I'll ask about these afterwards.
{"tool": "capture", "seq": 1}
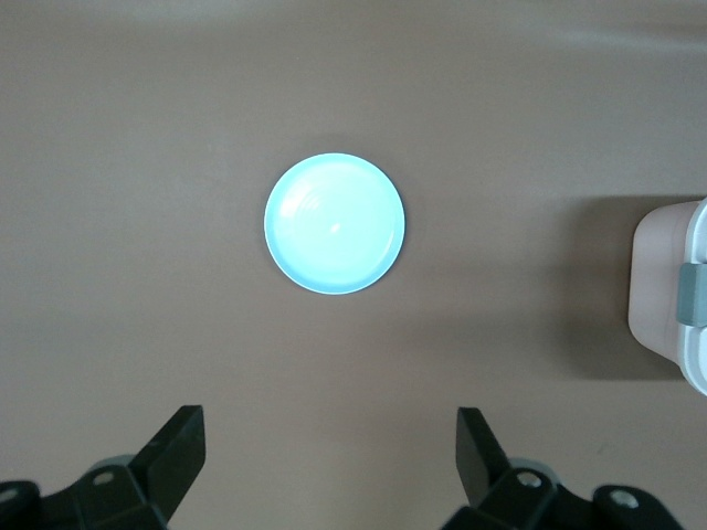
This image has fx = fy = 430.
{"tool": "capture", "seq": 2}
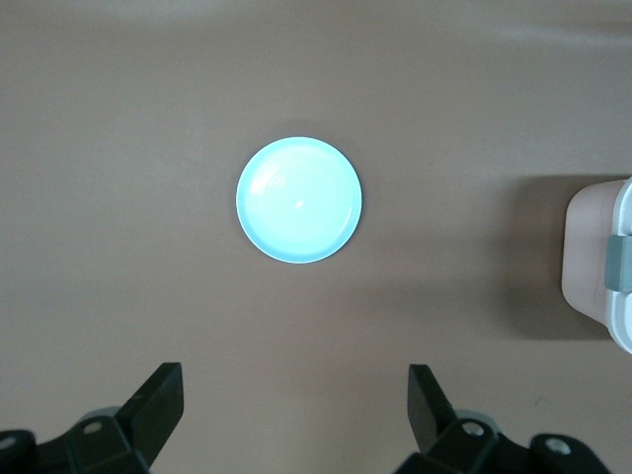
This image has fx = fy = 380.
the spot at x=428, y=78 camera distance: 56.5cm
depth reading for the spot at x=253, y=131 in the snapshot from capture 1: 57.3cm
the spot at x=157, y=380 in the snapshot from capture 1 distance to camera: 60.8cm
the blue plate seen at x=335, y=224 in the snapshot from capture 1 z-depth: 57.9cm
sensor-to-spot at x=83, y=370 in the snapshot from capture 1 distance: 60.7cm
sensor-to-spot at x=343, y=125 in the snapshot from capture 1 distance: 57.1cm
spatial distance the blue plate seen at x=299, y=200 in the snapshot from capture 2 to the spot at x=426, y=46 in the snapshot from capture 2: 29.4cm
